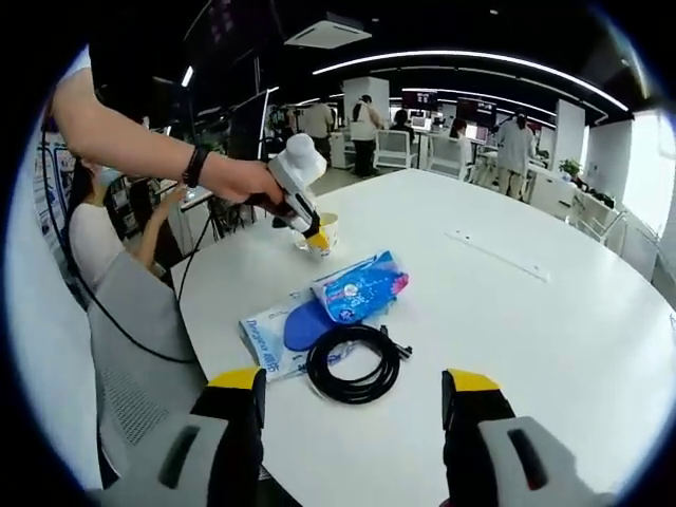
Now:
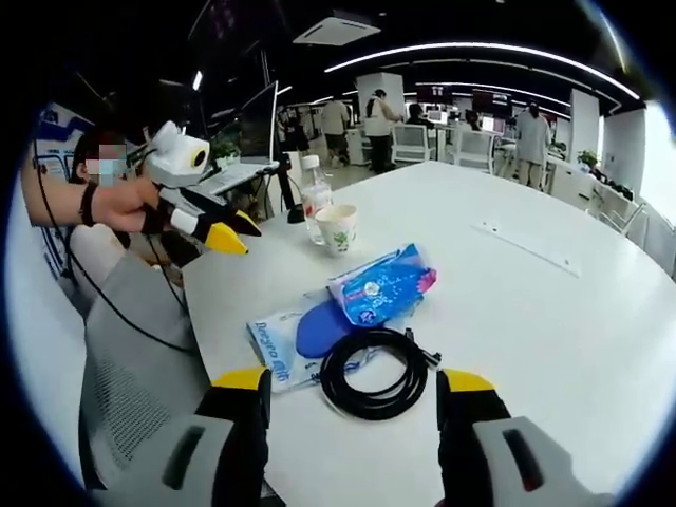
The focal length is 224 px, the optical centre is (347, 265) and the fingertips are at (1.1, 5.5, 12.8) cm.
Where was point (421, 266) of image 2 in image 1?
[395, 270]
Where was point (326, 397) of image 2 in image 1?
[312, 385]
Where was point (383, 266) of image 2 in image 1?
[361, 270]
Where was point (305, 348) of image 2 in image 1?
[292, 342]
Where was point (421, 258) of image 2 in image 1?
[395, 263]
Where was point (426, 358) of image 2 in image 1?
[398, 351]
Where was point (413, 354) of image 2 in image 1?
[387, 347]
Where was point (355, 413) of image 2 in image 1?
[337, 398]
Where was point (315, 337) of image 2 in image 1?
[300, 332]
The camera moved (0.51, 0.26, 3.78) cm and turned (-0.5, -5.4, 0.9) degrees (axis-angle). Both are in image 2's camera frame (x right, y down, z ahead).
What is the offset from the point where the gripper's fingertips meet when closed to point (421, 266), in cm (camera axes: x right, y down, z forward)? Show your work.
In image 1: (395, 270)
Lens distortion: small
Corrected for the turn = (395, 270) rotated by (0.5, 5.4, -0.9) degrees = (418, 267)
Parallax in x = 418 - 421 = -3 px, too small to triangulate
Depth by eye ≈ 29.7 cm
Right of the camera ≈ 10.2 cm
Down from the camera ≈ 0.0 cm
From the fingertips = (right, down, depth) - fingertips = (10.2, 0.0, 29.7) - (1.1, 5.5, 12.8) = (9.1, -5.5, 16.9) cm
If I closed now, would that point be between the fingertips? no
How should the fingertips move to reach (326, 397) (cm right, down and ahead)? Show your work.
In image 1: (312, 385)
Lens distortion: too large to triangulate
Depth by eye ≈ 21.0 cm
Right of the camera ≈ -2.3 cm
Down from the camera ≈ 14.2 cm
From the fingertips = (right, down, depth) - fingertips = (-2.3, 14.2, 21.0) - (1.1, 5.5, 12.8) = (-3.4, 8.7, 8.2) cm
If I closed now, would that point be between the fingertips? no
